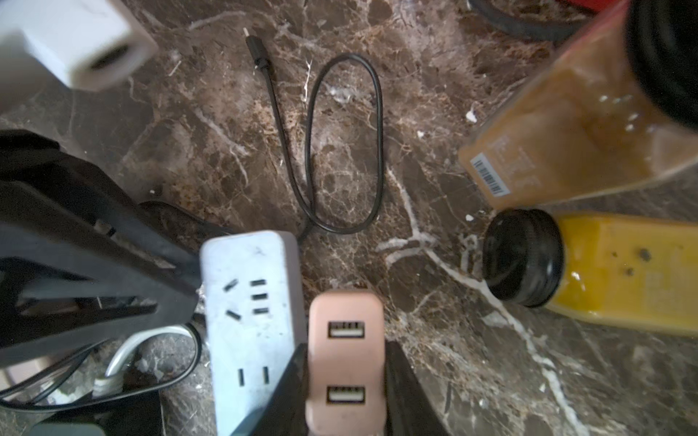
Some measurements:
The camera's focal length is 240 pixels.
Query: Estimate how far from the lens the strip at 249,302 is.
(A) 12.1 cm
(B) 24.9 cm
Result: (A)
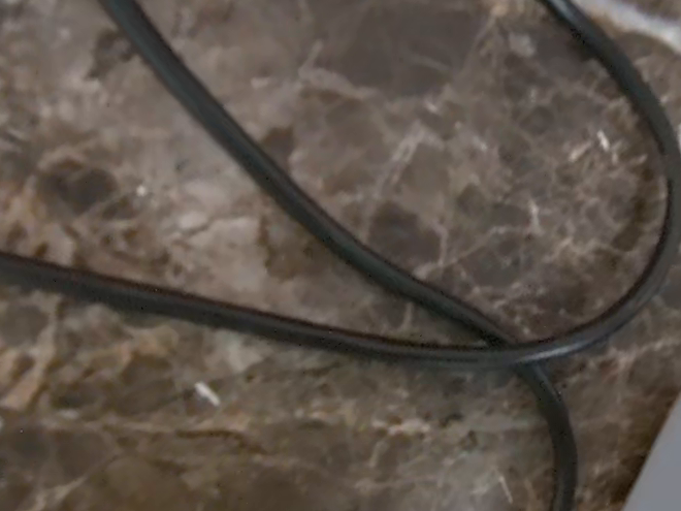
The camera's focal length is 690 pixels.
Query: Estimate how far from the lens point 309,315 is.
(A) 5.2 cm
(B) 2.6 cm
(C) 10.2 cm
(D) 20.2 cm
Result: (C)
